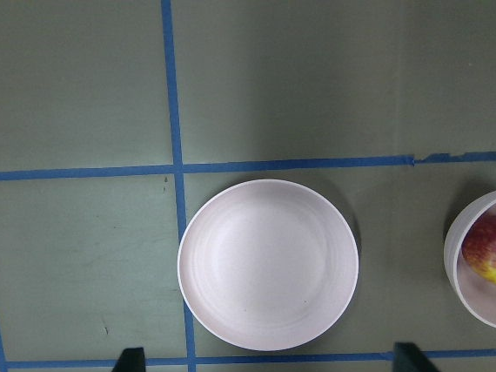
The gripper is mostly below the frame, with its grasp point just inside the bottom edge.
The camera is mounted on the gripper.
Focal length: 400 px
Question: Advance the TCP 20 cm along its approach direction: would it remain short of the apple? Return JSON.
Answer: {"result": true}

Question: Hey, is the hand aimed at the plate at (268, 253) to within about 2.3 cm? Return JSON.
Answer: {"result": false}

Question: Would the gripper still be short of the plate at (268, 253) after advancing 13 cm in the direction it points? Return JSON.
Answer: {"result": true}

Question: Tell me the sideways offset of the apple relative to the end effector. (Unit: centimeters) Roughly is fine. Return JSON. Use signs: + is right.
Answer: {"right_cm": 24}

